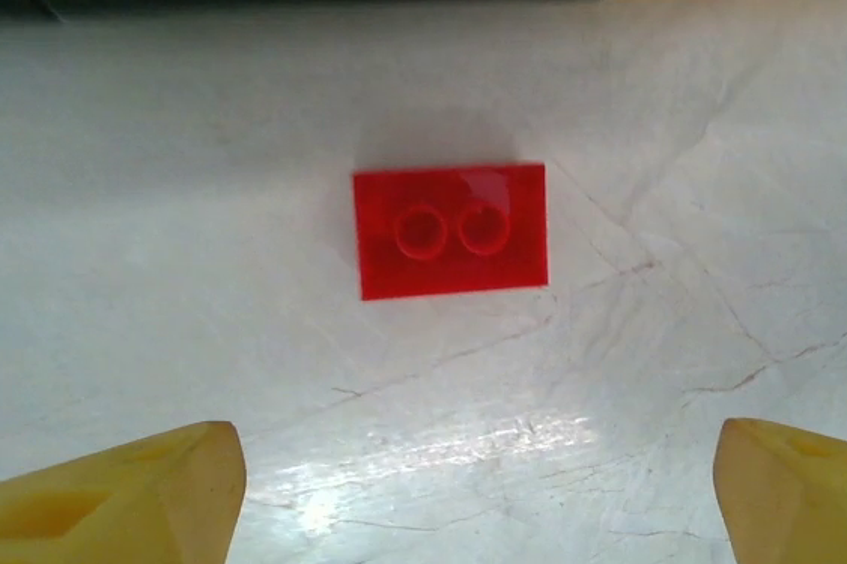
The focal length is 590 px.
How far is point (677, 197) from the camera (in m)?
0.180
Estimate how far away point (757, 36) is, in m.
0.177
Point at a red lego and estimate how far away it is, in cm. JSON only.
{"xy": [453, 229], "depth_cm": 14.9}
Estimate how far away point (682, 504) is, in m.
0.196
